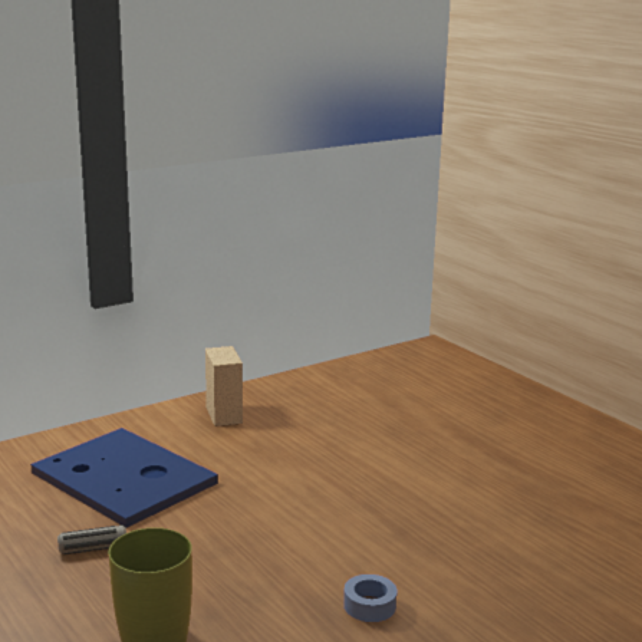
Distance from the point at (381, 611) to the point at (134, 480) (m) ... 0.358
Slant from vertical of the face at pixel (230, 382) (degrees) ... 0
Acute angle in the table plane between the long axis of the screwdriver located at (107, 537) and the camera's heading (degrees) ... 72
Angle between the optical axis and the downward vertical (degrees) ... 70
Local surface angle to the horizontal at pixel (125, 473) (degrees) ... 0
